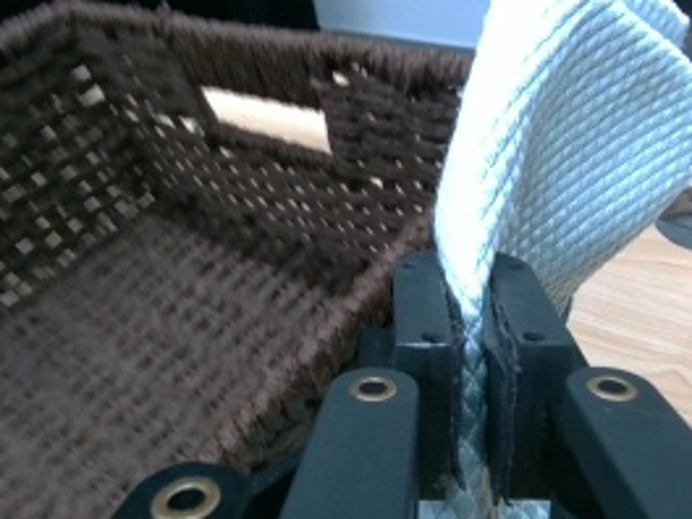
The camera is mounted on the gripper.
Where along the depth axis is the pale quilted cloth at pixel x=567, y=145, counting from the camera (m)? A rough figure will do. That's 0.11 m.
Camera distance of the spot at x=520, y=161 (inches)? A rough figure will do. Close to 4 in.
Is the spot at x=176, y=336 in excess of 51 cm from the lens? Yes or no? No
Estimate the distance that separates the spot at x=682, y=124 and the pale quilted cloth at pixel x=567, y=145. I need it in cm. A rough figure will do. Estimated: 3 cm.
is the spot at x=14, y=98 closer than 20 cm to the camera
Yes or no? No
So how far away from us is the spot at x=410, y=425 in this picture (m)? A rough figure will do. It's about 0.06 m away.
